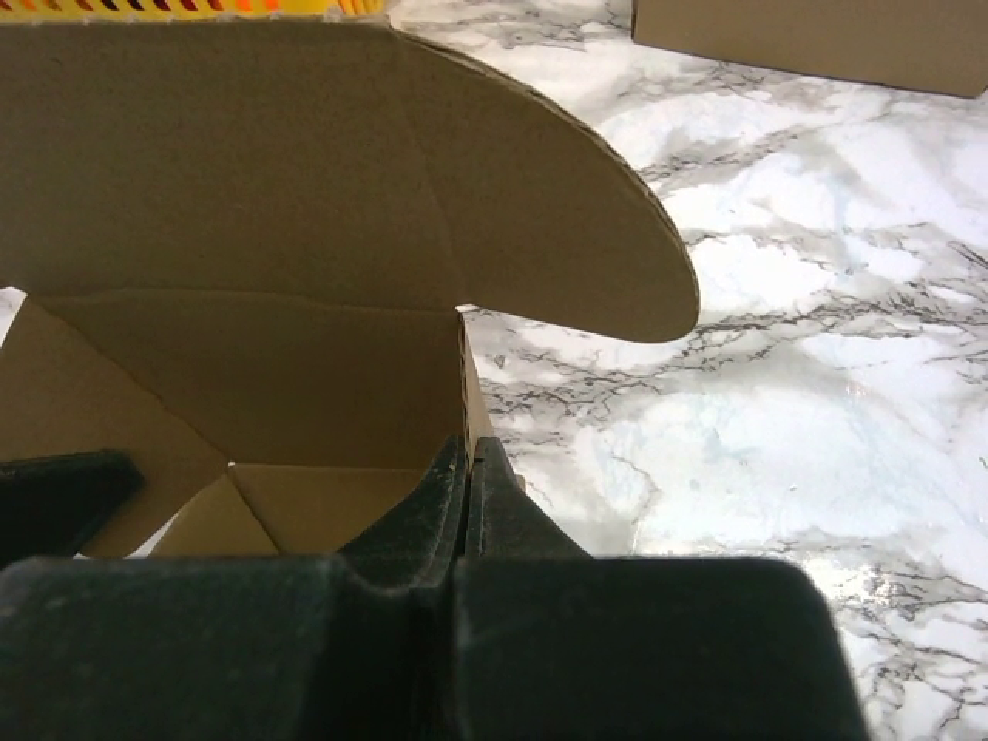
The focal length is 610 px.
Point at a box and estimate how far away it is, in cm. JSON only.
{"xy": [255, 212], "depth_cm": 10.9}
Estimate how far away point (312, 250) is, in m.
0.12
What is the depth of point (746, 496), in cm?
24.3
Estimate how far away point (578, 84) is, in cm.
33.8
